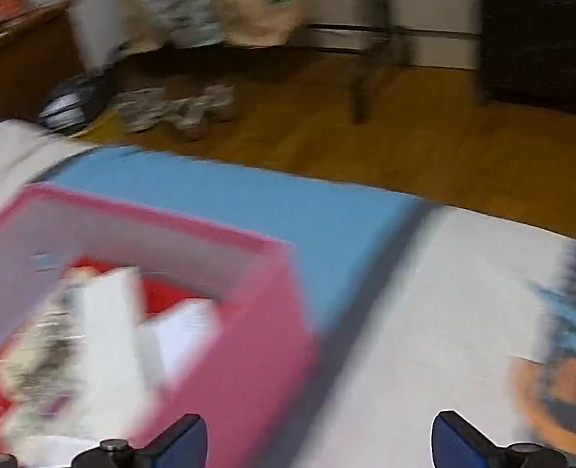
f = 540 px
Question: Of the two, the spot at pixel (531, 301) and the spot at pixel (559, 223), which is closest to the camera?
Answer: The spot at pixel (531, 301).

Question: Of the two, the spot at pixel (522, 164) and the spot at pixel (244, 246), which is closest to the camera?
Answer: The spot at pixel (244, 246).

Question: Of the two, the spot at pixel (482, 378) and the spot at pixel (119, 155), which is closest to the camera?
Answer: The spot at pixel (482, 378).

